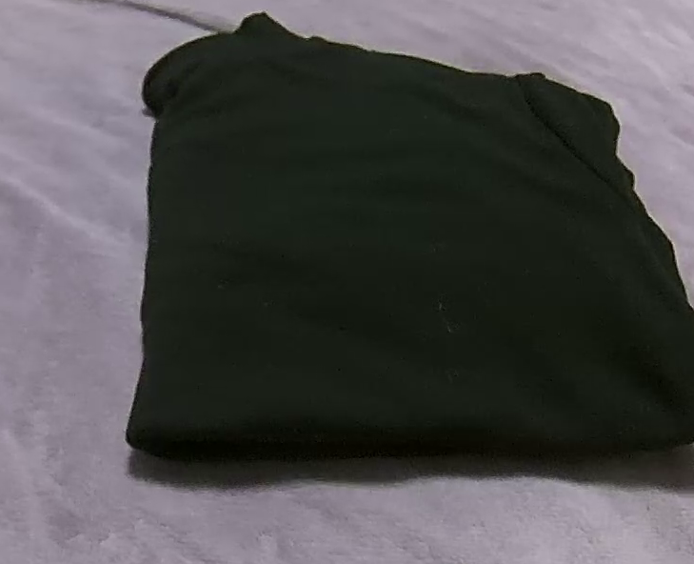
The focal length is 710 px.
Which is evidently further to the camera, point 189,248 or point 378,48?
point 378,48

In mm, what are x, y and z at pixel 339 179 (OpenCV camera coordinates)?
(-2, -43, 296)

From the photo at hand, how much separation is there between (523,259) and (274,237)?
9.6cm

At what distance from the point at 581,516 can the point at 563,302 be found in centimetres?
7.9

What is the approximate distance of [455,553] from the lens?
22.9 cm

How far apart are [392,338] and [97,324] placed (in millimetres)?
122

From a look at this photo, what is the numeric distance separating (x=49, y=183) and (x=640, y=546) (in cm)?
31.9

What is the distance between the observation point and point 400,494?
240 mm

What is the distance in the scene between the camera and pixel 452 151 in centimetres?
31.1

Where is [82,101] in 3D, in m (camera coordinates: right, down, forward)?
(-0.151, -0.112, 0.396)

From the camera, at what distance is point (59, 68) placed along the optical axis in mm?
424

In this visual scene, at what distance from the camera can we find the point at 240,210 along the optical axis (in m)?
0.281

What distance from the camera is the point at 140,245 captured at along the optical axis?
1.027 ft

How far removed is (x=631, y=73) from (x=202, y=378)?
39.8 centimetres

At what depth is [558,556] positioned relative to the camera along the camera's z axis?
23.3 cm

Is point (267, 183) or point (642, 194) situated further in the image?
point (642, 194)

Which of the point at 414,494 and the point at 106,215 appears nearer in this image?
the point at 414,494

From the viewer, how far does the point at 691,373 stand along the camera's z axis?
0.817 feet

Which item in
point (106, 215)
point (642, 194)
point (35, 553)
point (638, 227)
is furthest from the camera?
point (642, 194)

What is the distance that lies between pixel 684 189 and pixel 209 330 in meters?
0.297

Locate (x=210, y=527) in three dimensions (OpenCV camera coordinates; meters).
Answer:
(-0.045, 0.082, 0.226)

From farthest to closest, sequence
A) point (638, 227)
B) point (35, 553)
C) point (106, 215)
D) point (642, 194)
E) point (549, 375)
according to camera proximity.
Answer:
point (642, 194) > point (106, 215) > point (638, 227) > point (549, 375) > point (35, 553)

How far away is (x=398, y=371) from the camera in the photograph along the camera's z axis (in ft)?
0.805
